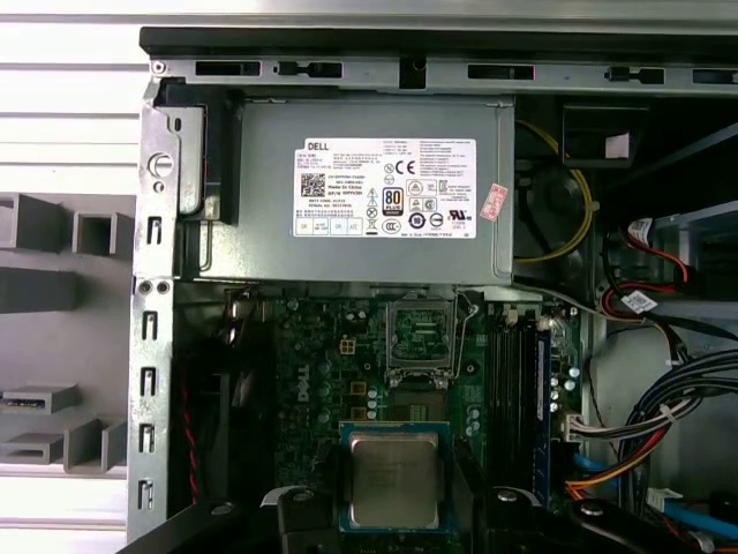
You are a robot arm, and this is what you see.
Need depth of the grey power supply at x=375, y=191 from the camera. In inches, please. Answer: Its depth is about 7.6 inches.
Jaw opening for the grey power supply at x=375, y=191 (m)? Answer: Close to 0.105 meters.
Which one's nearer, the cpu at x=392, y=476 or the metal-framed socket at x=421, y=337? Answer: That's the cpu.
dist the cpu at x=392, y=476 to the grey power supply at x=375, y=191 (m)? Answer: Estimated: 0.112 meters.
